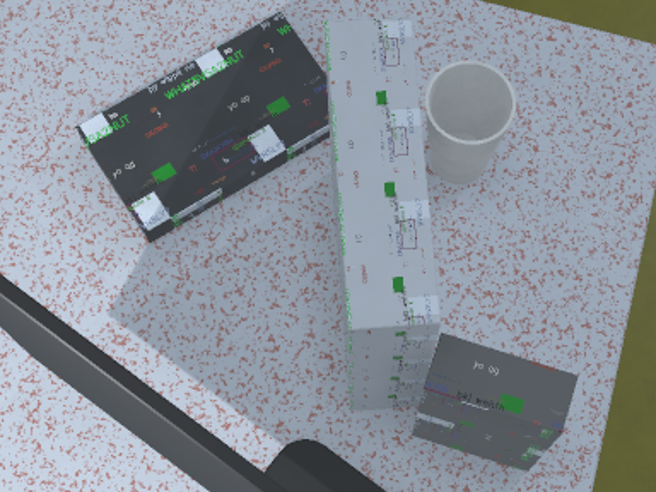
Estimate, in the real 3D scene, the distance from the cup near [467, 115] to pixel [185, 173]. (Unit: millimeters) Answer in JSON.
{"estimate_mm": 245}
Check whether the distance from the camera to the box near [381, 212] exceeds 500 millimeters. Answer in JSON.
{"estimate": true}
Range to the cup near [467, 115] in millimeters? Answer in JSON.
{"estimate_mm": 1072}
